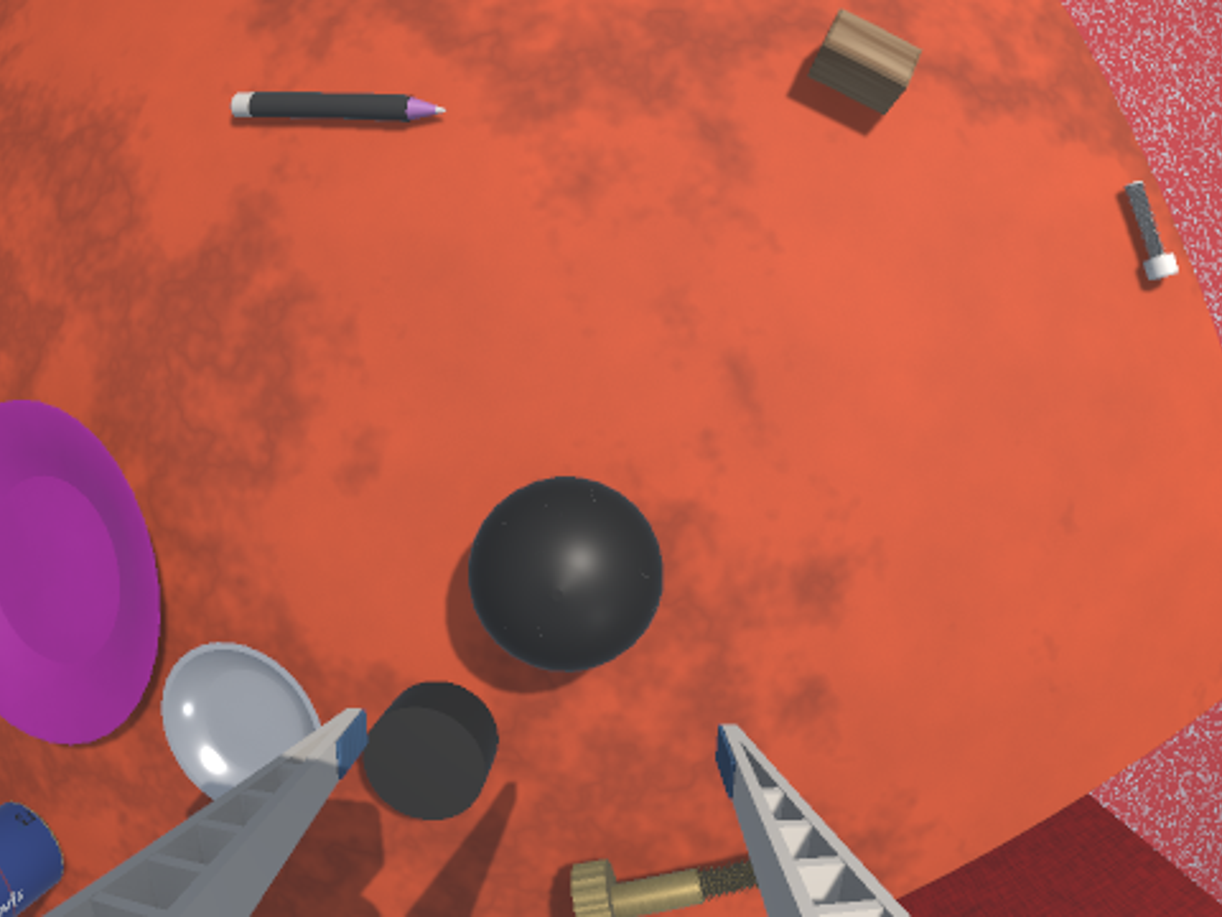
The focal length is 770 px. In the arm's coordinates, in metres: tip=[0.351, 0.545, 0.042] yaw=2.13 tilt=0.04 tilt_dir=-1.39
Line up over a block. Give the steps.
Block: at (864, 62)
Where the gripper would land: (574, 616)
Error right in the image ≈ 0.099 m
Error up in the image ≈ 0.198 m
Image right, in the arm's axes = (cos(yaw), sin(yaw)) = (cos(2.13), sin(2.13)) = (-0.531, 0.848)
Image up, in the arm's axes = (-sin(yaw), cos(yaw)) = (-0.848, -0.531)
Move = error right × image right + error up × image up = 0.099 × (-0.531, 0.848) + 0.198 × (-0.848, -0.531) = (-0.220, -0.021) m
Target = tip + move = (0.351, 0.545) + (-0.220, -0.021) = (0.131, 0.524) m
Length of the move = √((-0.220)² + (-0.021)²) = 0.221 m
Lined up before moving (within 0.02 m)? 0.221 ≥ 0.02, so no
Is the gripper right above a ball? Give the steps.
Ball: at (566, 574)
Where the gripper would land: (574, 616)
Error right in the image ≈ -0.003 m
Error up in the image ≈ 0.012 m
Image right, in the arm's axes = (cos(yaw), sin(yaw)) = (cos(2.13), sin(2.13)) = (-0.531, 0.848)
Image up, in the arm's axes = (-sin(yaw), cos(yaw)) = (-0.848, -0.531)
Move = error right × image right + error up × image up = -0.003 × (-0.531, 0.848) + 0.012 × (-0.848, -0.531) = (-0.009, -0.009) m
Target = tip + move = (0.351, 0.545) + (-0.009, -0.009) = (0.342, 0.536) m
Length of the move = √((-0.009)² + (-0.009)²) = 0.013 m
Lined up (within 0.02 m)? 0.013 < 0.02, so yes
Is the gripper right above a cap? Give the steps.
Cap: at (431, 750)
Where the gripper would land: (574, 616)
Error right in the image ≈ -0.054 m
Error up in the image ≈ -0.064 m
Image right, in the arm's axes = (cos(yaw), sin(yaw)) = (cos(2.13), sin(2.13)) = (-0.531, 0.848)
Image up, in the arm's axes = (-sin(yaw), cos(yaw)) = (-0.848, -0.531)
Move = error right × image right + error up × image up = -0.054 × (-0.531, 0.848) + (-0.064) × (-0.848, -0.531) = (0.083, -0.012) m
Target = tip + move = (0.351, 0.545) + (0.083, -0.012) = (0.434, 0.533) m
Length of the move = √(0.083² + (-0.012)²) = 0.084 m
Lined up (within 0.02 m)? 0.084 ≥ 0.02, so no
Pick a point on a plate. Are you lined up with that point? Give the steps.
Plate: at (42, 571)
Where the gripper would land: (574, 616)
Error right in the image ≈ -0.262 m
Error up in the image ≈ -0.018 m (as if seen from straight overhead; perspective puts the point's pixel above the landing spot)
Image right, in the arm's axes = (cos(yaw), sin(yaw)) = (cos(2.13), sin(2.13)) = (-0.531, 0.848)
Image up, in the arm's axes = (-sin(yaw), cos(yaw)) = (-0.848, -0.531)
Move = error right × image right + error up × image up = -0.262 × (-0.531, 0.848) + (-0.018) × (-0.848, -0.531) = (0.154, -0.213) m
Target = tip + move = (0.351, 0.545) + (0.154, -0.213) = (0.505, 0.332) m
Length of the move = √(0.154² + (-0.213)²) = 0.263 m
Lined up (within 0.02 m)? 0.263 ≥ 0.02, so no
